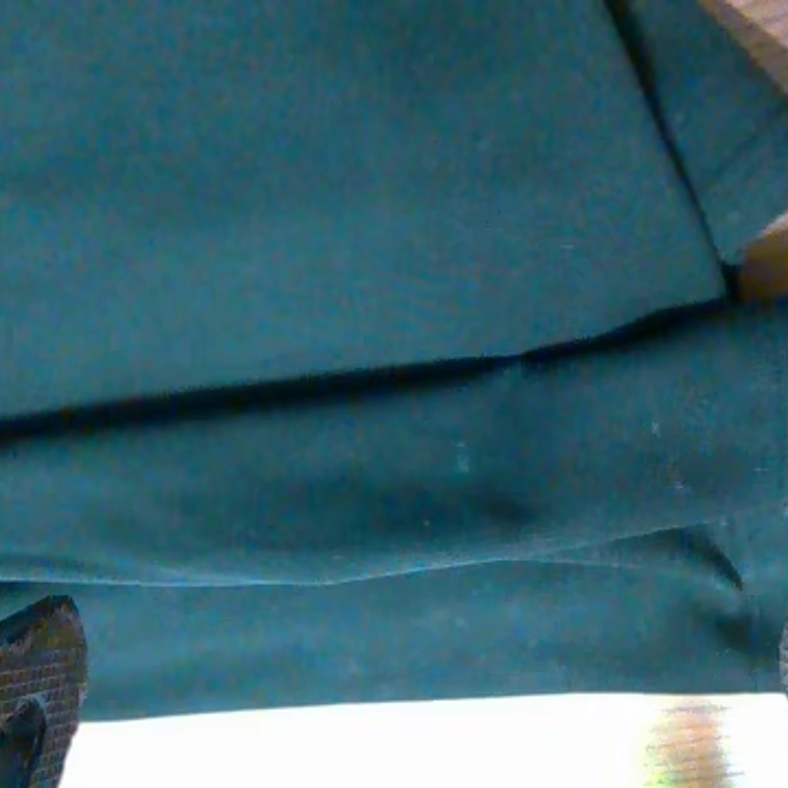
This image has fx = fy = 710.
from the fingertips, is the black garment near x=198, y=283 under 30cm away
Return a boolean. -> True
